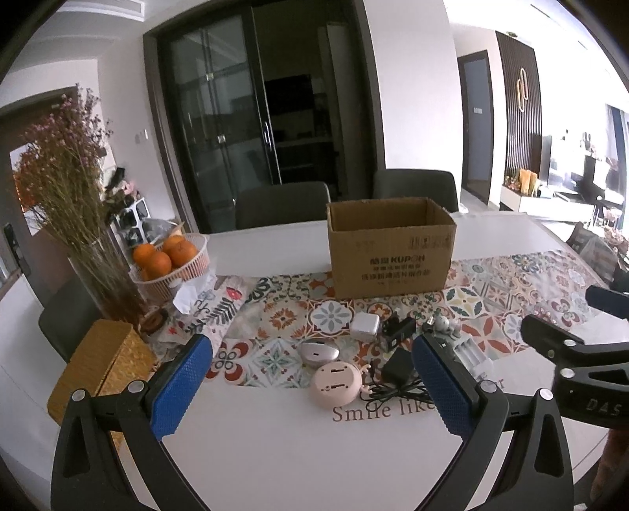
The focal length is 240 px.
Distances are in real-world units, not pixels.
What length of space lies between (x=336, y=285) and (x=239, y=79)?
1.615 m

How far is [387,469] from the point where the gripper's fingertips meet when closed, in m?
0.249

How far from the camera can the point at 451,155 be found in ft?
4.466

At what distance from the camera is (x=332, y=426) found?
27.6 centimetres

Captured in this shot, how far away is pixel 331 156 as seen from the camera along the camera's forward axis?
1.794m

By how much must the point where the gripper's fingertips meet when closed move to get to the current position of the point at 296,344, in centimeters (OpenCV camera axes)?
(-2.6, 9.9, 27.7)

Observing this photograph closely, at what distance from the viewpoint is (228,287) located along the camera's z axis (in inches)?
18.59

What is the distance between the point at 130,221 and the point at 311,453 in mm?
2011

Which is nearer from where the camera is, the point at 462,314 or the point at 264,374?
the point at 264,374

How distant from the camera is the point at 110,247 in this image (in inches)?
15.44

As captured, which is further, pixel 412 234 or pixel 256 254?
pixel 256 254

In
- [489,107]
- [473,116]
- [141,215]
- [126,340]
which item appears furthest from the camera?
[473,116]

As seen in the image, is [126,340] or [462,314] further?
[462,314]

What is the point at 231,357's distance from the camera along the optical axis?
394 millimetres

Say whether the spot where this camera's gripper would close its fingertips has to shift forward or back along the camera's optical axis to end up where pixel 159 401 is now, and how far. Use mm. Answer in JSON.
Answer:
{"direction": "back", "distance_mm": 70}

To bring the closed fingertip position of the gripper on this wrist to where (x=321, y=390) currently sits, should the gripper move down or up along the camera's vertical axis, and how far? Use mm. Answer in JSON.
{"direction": "down", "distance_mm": 131}

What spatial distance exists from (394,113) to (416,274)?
1321mm

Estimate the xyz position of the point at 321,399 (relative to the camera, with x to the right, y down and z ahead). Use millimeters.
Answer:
(13, 177, 290)

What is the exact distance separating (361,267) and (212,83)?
1.719 meters

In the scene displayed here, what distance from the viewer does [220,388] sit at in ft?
1.120

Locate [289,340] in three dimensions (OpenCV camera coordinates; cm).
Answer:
(-3.9, 13.0, 41.6)

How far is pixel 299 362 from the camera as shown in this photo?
0.374m

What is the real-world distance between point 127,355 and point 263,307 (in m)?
0.299

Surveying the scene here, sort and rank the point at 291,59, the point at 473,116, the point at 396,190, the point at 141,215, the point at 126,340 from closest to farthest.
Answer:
1. the point at 126,340
2. the point at 396,190
3. the point at 291,59
4. the point at 141,215
5. the point at 473,116

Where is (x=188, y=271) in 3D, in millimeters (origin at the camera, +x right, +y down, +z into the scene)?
(-313, 10, 557)

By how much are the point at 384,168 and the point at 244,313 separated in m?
1.369

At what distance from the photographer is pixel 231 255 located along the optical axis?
70.7 centimetres
